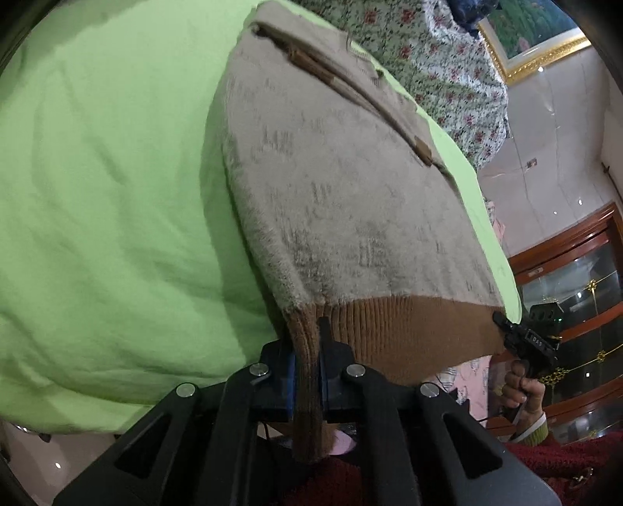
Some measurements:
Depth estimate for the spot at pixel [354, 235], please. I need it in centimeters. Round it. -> Around 17 centimeters
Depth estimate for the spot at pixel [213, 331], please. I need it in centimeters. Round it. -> Around 10 centimeters
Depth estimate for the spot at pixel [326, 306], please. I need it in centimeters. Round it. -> Around 14 centimeters
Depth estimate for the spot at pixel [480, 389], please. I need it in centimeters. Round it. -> Around 84 centimeters
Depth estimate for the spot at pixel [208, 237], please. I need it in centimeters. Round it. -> Around 11 centimeters
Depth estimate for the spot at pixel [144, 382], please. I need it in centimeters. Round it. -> Around 8 centimeters
